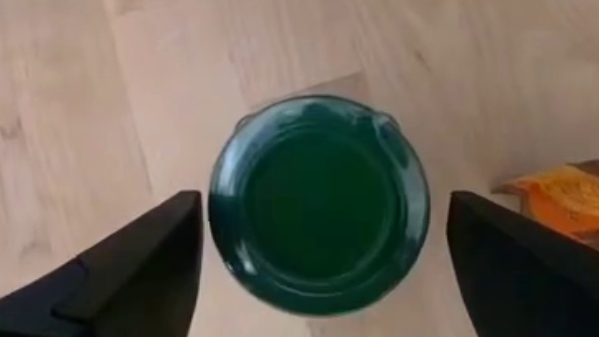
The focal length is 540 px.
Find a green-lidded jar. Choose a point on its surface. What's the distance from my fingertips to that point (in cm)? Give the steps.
Where the fingertips would meet: pixel (329, 221), depth: about 11.0 cm
Green-lidded jar: pixel (317, 182), depth: about 10.1 cm
Ahead = object depth - fingertip depth = 10.1 - 11.0 = -0.9 cm
Right of the fingertips: about -0.3 cm
Down from the fingertips: about -0.9 cm
Straight-line distance = sqrt(ahead^2 + right^2 + down^2) = sqrt((-0.9)^2 + (-0.3)^2 + (-0.9)^2) = 1.3 cm
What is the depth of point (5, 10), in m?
0.22
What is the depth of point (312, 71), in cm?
21.0
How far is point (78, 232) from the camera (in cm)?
21.3
